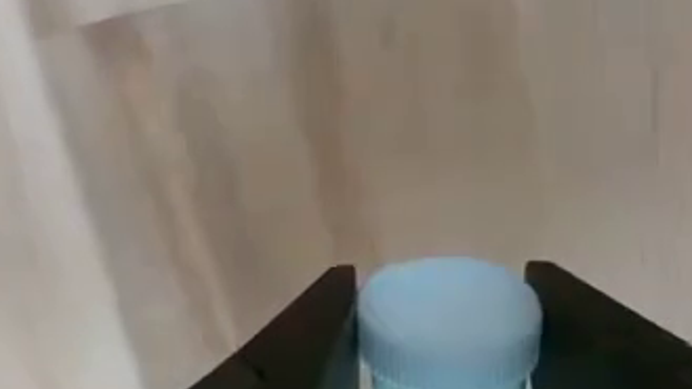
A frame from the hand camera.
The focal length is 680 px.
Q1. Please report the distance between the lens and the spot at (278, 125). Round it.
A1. About 0.13 m.

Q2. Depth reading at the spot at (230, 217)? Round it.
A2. About 0.13 m.

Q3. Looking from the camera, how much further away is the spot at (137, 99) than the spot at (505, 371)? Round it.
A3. About 0.04 m.

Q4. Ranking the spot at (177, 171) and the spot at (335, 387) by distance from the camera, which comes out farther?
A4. The spot at (177, 171).

